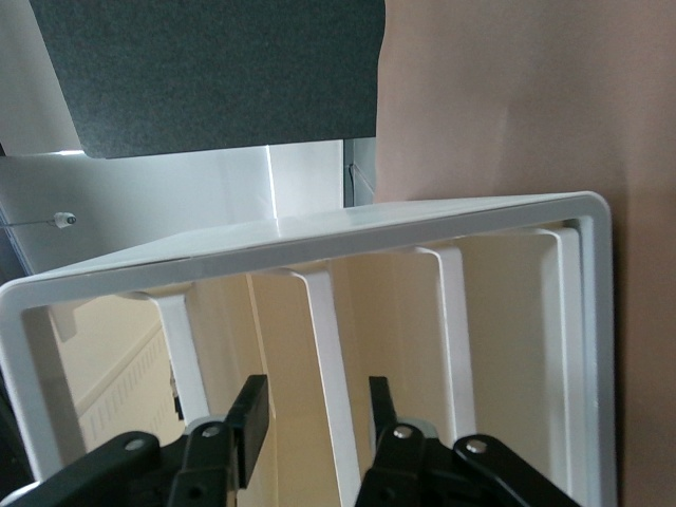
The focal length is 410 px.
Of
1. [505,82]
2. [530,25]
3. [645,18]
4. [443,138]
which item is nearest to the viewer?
[645,18]

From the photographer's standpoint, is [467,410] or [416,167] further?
[416,167]

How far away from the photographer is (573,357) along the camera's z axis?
0.23 m

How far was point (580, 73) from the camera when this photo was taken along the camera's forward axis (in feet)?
0.75

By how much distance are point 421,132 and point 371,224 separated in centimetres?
30.1

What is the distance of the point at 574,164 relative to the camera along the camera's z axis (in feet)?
0.79

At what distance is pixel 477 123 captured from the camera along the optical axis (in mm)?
341

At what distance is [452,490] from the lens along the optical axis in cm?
10.5

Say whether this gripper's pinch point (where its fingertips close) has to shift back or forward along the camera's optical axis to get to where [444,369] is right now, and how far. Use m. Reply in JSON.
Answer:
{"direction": "forward", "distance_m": 0.060}

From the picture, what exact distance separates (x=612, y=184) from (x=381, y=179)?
1.443 feet

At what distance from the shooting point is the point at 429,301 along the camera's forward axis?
0.769ft

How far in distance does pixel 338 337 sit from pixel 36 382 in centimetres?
13.3

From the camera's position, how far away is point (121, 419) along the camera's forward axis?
24.2 centimetres

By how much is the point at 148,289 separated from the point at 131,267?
13mm

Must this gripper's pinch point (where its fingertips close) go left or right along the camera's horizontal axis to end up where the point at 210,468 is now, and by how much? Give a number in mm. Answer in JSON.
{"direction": "left", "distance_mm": 20}

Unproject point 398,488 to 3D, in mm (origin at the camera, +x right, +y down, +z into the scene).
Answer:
(12, 49, 86)

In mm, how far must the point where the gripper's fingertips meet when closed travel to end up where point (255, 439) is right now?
30

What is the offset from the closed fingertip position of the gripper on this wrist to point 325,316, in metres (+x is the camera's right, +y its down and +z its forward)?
(0.003, -0.034, 0.032)

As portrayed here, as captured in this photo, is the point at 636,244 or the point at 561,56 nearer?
the point at 636,244

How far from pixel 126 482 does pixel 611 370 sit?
23.7 cm

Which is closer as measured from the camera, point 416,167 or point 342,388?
point 342,388

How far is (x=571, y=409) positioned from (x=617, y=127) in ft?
0.51

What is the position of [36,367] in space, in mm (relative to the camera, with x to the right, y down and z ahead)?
(-132, 47, 175)

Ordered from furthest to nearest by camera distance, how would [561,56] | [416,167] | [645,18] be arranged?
[416,167]
[561,56]
[645,18]

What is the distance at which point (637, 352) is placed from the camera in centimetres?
21.3

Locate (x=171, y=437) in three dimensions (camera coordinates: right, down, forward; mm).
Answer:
(-132, 140, 316)

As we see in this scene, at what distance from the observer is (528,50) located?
0.27m
